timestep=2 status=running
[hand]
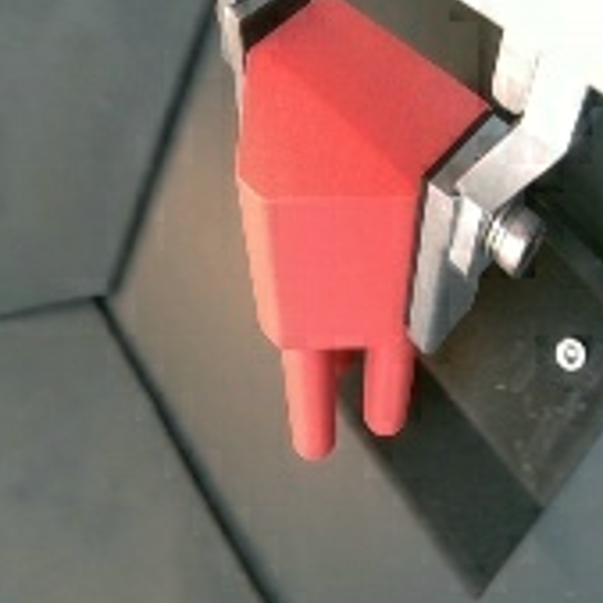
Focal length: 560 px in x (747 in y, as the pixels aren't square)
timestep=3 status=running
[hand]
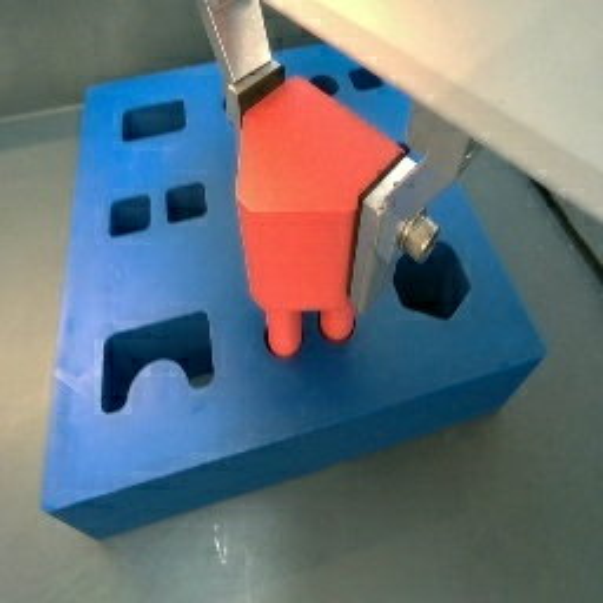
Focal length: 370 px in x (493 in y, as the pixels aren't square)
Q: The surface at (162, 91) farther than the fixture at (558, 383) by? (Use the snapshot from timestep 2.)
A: 13.4 cm.
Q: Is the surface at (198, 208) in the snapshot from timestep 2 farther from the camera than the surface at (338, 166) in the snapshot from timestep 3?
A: Yes.
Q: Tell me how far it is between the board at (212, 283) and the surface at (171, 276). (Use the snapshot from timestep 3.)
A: 2.4 cm.
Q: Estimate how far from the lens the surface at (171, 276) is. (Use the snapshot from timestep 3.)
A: 19.7 cm.
